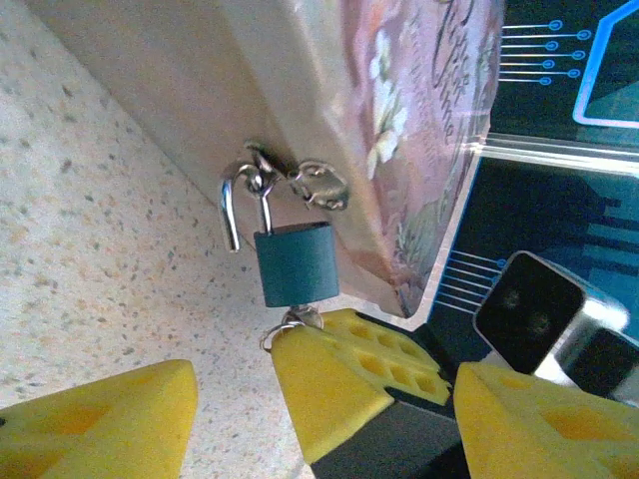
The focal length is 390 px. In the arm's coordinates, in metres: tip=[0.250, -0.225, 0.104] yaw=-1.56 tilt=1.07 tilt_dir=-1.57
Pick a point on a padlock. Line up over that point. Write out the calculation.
Padlock: at (293, 262)
Going straight down, the gripper lands at: (90, 277)
Offset right in the picture ≈ 0.027 m
Offset up in the picture ≈ 0.012 m
Picture right, in the arm's axes = (cos(yaw), sin(yaw)) = (cos(-1.56), sin(-1.56)) = (0.011, -1.000)
Picture up, in the arm's axes = (-sin(yaw), cos(yaw)) = (1.000, 0.011)
Move = offset right × picture right + offset up × picture up = 0.027 × (0.011, -1.000) + 0.012 × (1.000, 0.011) = (0.012, -0.027) m
New position = tip + move = (0.250, -0.225) + (0.012, -0.027) = (0.262, -0.252) m
Distance to move = √(0.012² + (-0.027)²) = 0.030 m
Lined up before the move (within 0.02 m)? 0.030 ≥ 0.02, so no
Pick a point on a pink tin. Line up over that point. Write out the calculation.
Pink tin: at (419, 120)
Going straight down, the gripper lands at: (90, 277)
Offset right in the picture ≈ 0.084 m
Offset up in the picture ≈ 0.047 m
Picture right, in the arm's axes = (cos(yaw), sin(yaw)) = (cos(-1.56), sin(-1.56)) = (0.011, -1.000)
Picture up, in the arm's axes = (-sin(yaw), cos(yaw)) = (1.000, 0.011)
Move = offset right × picture right + offset up × picture up = 0.084 × (0.011, -1.000) + 0.047 × (1.000, 0.011) = (0.048, -0.083) m
New position = tip + move = (0.250, -0.225) + (0.048, -0.083) = (0.298, -0.308) m
Distance to move = √(0.048² + (-0.083)²) = 0.096 m
Lined up before the move (within 0.02 m)? 0.096 ≥ 0.02, so no
